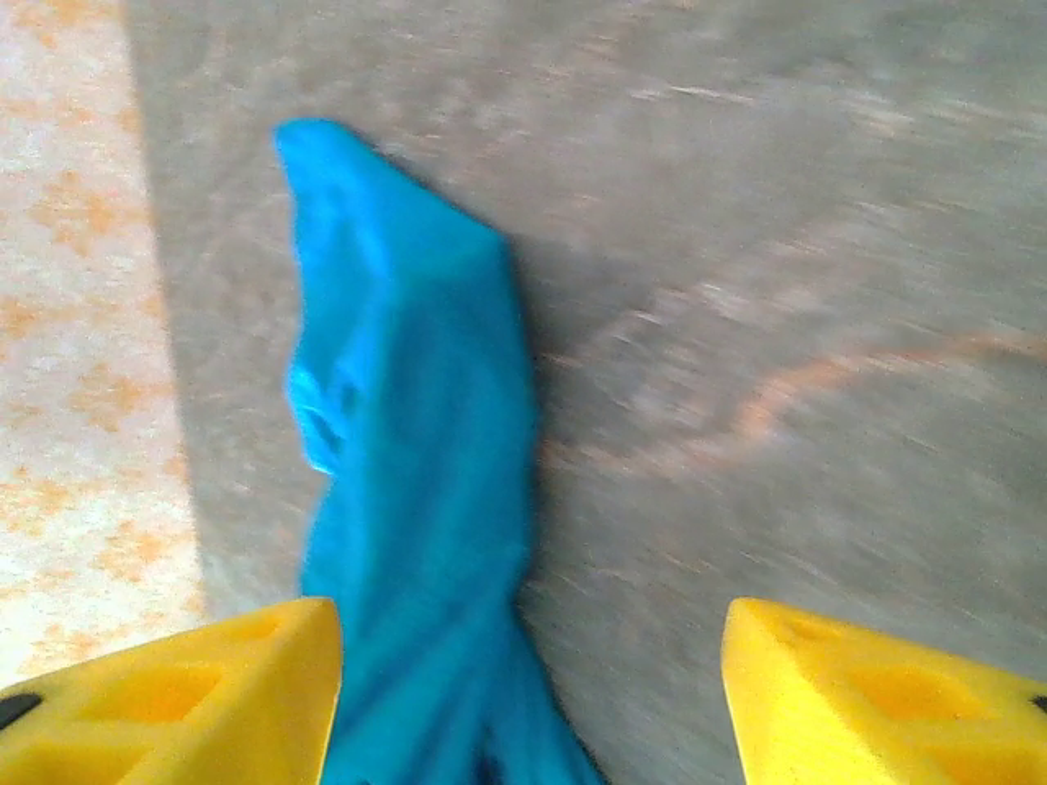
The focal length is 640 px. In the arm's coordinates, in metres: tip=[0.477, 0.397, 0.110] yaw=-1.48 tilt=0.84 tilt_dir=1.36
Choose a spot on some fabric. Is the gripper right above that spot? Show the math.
Fabric: at (409, 385)
Going straight down, the gripper lands at: (788, 484)
Offset right in the image ≈ -0.091 m
Offset up in the image ≈ 0.016 m
Image right, in the arm's axes = (cos(yaw), sin(yaw)) = (cos(-1.48), sin(-1.48)) = (0.091, -0.996)
Image up, in the arm's axes = (-sin(yaw), cos(yaw)) = (0.996, 0.091)
Move = offset right × image right + offset up × image up = -0.091 × (0.091, -0.996) + 0.016 × (0.996, 0.091) = (0.008, 0.092) m
Goal = tip + move = (0.477, 0.397) + (0.008, 0.092) = (0.485, 0.489) m
Length of the move = √(0.008² + 0.092²) = 0.092 m
Lined up (within 0.02 m)? 0.092 ≥ 0.02, so no
